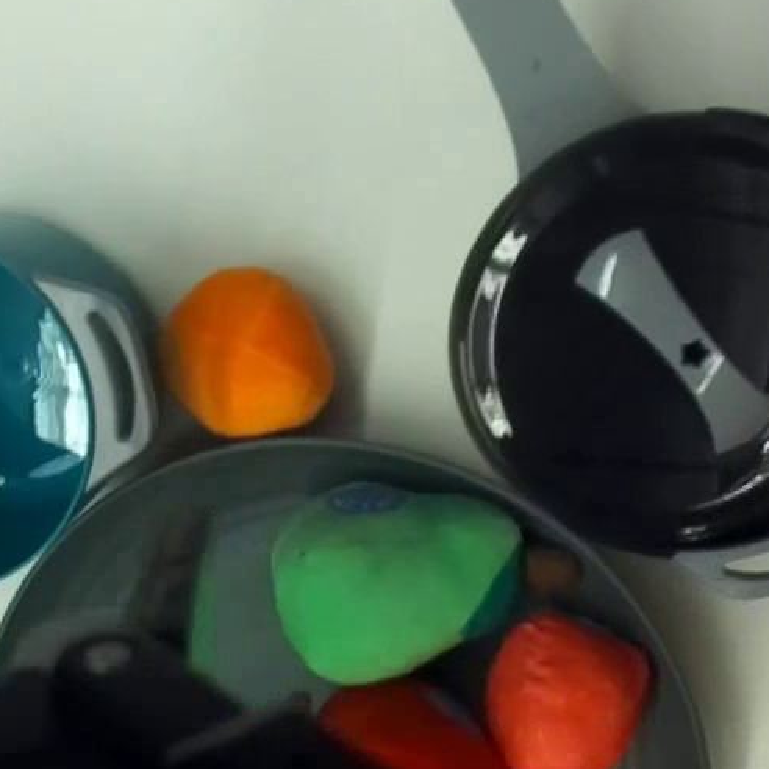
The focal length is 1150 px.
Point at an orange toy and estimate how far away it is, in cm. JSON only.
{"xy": [249, 352], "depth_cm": 35.5}
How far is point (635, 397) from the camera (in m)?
0.289
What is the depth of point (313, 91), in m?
0.378
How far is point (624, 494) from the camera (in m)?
0.300
